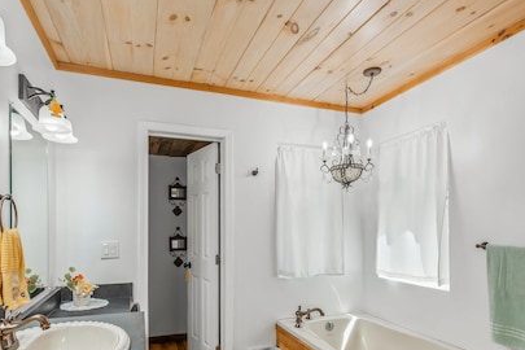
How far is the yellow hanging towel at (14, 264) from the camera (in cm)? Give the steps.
Edge pixels: (11, 228), (16, 309)
Actual size ≈ 34.7 cm
Apparent size = sqrt((16 - 11)^2 + (309 - 228)^2) = 81 px
Focal length ≈ 320 px
Distance = focal length * actual size / apparent size = 320 * 34.7 / 81 = 137.1 cm
